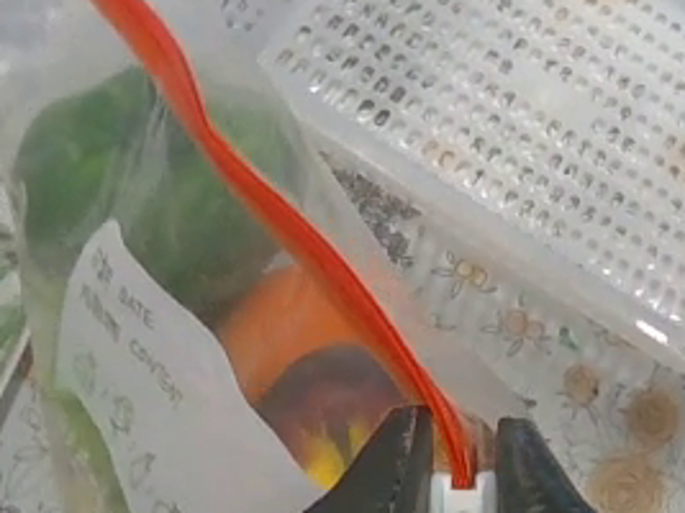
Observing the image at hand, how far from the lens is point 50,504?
444 millimetres

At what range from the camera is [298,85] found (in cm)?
51.8

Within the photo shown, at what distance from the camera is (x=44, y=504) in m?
0.444

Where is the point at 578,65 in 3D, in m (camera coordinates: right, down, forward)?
(0.128, -0.103, 0.539)

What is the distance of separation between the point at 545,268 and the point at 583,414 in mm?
118

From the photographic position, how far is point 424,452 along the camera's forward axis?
0.129m

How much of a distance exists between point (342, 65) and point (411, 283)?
0.396 ft

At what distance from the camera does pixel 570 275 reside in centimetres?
39.2

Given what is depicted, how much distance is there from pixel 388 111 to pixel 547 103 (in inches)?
3.38

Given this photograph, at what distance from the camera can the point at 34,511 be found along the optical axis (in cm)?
44.2

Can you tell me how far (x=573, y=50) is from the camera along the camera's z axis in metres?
0.543

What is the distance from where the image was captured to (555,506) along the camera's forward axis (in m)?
0.101

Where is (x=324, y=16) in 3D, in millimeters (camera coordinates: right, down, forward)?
(-8, -123, 533)

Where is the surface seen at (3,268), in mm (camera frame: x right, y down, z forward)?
(-150, 6, 472)

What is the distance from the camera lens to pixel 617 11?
0.552 m
